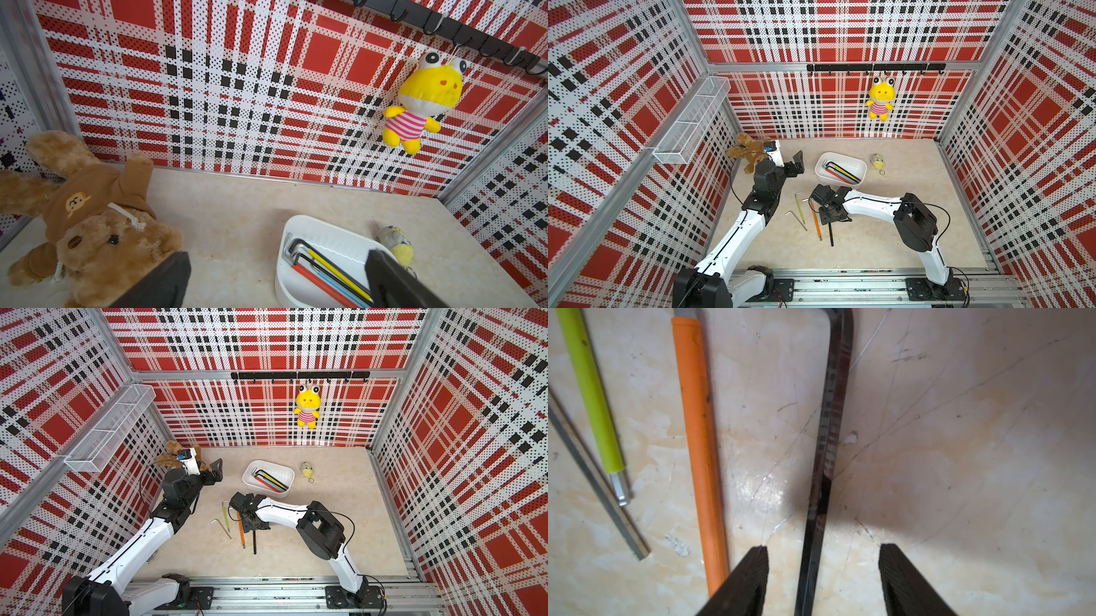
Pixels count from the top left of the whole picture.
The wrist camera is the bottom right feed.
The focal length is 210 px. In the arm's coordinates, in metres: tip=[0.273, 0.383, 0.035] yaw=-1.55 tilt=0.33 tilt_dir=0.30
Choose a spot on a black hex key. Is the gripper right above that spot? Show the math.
Black hex key: at (840, 353)
Spot straight below the gripper: (823, 539)
Offset right in the picture ≈ 0.007 m
Offset up in the picture ≈ 0.087 m
Picture right, in the arm's axes = (cos(yaw), sin(yaw)) = (cos(-1.55), sin(-1.55)) = (0.021, -1.000)
Picture up, in the arm's axes = (-sin(yaw), cos(yaw)) = (1.000, 0.021)
Move = offset right × picture right + offset up × picture up = 0.007 × (0.021, -1.000) + 0.087 × (1.000, 0.021) = (0.087, -0.005) m
Goal = tip + move = (0.273, 0.383) + (0.087, -0.005) = (0.360, 0.378) m
Length of the move = √(0.087² + (-0.005)²) = 0.087 m
Lined up (within 0.02 m)? 0.087 ≥ 0.02, so no
